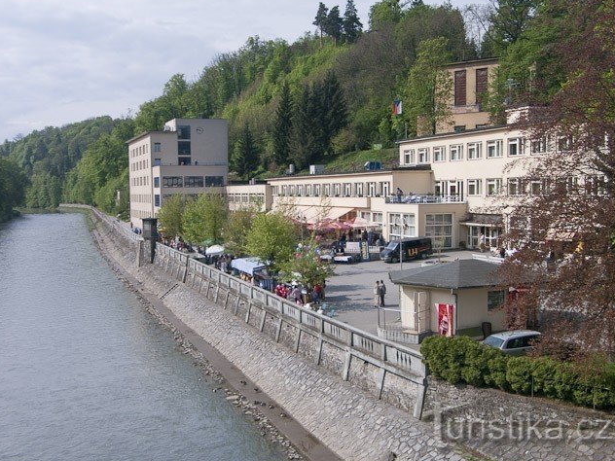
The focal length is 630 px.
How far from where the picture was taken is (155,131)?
7744 cm

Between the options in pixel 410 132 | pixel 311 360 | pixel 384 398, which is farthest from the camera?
pixel 410 132

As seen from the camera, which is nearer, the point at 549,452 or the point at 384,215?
the point at 549,452

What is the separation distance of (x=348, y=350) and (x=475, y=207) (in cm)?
2503

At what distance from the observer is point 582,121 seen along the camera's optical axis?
1541cm

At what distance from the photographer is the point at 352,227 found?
4876 centimetres

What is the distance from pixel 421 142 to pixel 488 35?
36.1 meters

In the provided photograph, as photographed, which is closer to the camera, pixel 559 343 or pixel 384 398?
pixel 559 343

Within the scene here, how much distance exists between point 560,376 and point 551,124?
6040 mm

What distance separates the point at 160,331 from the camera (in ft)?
116

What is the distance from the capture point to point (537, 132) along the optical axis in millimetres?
16303

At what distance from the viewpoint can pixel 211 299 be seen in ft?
119

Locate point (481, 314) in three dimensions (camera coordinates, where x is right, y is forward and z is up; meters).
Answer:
(5.89, 22.01, -2.86)

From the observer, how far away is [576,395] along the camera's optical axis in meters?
14.6

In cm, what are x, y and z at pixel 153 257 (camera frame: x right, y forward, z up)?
(-1355, 5507, -235)

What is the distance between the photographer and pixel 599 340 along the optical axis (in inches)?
544

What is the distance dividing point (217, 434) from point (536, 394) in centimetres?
1041

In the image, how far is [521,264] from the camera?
53.2 ft

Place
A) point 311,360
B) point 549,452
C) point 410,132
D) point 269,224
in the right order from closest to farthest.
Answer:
point 549,452 < point 311,360 < point 269,224 < point 410,132

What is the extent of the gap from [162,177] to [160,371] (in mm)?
49321

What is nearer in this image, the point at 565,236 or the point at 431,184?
the point at 565,236

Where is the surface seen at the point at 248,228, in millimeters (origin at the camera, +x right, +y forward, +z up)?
(-4189, 44892, 172)

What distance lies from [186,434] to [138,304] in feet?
76.3
